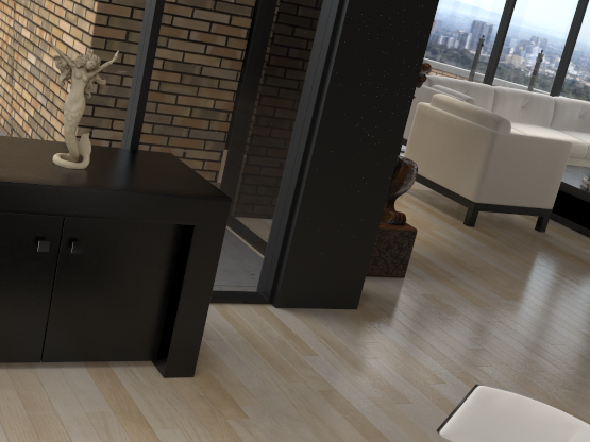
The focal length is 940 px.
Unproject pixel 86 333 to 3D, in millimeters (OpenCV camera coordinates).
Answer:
(-777, 418, 3457)

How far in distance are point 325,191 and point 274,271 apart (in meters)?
0.46

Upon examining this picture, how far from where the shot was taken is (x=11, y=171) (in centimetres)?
315

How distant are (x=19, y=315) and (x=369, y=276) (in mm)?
2556

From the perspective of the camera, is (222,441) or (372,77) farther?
(372,77)

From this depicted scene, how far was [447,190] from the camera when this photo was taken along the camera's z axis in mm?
7449

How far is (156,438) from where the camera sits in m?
3.15

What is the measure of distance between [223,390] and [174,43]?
4.87ft

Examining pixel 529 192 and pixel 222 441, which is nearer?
pixel 222 441

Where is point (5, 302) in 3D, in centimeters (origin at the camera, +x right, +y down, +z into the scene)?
(-102, 29, 326)

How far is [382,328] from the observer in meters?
4.66

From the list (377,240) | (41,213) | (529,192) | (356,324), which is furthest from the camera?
(529,192)

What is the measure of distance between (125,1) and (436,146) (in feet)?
13.7

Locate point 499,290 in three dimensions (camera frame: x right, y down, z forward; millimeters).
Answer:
(1239, 425, 5763)

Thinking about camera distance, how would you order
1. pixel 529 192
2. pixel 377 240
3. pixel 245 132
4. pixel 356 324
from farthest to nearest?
1. pixel 529 192
2. pixel 377 240
3. pixel 356 324
4. pixel 245 132

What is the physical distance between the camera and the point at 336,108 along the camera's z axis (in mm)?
4371

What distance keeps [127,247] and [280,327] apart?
3.81 feet

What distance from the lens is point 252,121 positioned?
430 centimetres

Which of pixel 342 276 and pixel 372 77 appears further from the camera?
pixel 342 276

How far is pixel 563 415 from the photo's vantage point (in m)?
2.42

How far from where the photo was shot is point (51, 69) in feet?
12.4

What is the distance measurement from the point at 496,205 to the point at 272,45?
3.54 metres

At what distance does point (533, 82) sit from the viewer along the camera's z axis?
34.0ft
